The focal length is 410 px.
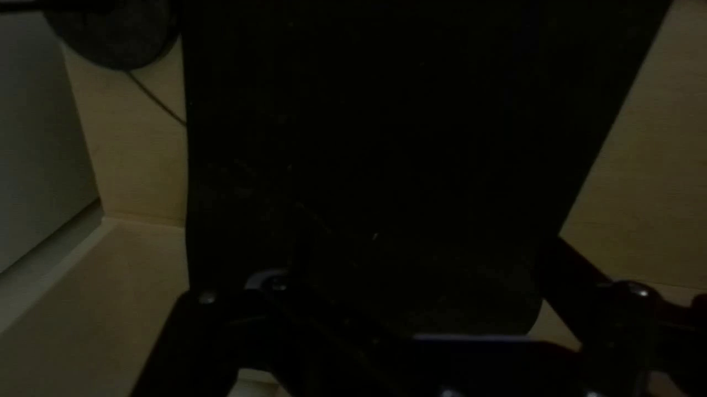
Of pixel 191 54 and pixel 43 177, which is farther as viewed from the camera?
pixel 43 177

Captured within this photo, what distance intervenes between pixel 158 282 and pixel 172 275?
24mm

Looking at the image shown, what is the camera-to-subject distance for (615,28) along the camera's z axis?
0.336 meters

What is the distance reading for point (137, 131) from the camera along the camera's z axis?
0.420 metres

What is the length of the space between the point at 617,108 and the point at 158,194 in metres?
0.476

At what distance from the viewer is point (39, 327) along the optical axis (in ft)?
1.176

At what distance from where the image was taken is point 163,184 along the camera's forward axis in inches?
17.77

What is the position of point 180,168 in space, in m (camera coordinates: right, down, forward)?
(-0.187, -0.035, 0.439)

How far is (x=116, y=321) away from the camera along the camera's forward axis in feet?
1.644

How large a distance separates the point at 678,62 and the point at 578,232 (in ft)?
0.598

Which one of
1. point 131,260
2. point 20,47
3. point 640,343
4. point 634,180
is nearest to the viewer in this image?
point 640,343

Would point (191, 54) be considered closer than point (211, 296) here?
No

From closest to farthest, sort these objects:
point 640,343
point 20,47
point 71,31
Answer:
1. point 640,343
2. point 71,31
3. point 20,47

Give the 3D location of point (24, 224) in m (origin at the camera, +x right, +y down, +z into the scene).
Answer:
(-0.493, 0.036, 0.609)

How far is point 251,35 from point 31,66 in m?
0.470

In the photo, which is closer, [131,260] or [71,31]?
[71,31]

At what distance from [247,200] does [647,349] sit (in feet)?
1.327

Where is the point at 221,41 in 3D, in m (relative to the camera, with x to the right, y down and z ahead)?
(-0.118, -0.143, 0.364)

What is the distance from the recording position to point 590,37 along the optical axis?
1.117 feet

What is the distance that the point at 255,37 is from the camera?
359 mm

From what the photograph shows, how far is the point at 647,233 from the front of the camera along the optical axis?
17.07 inches

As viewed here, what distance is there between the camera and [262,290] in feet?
0.372

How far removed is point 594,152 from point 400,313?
27.9 centimetres
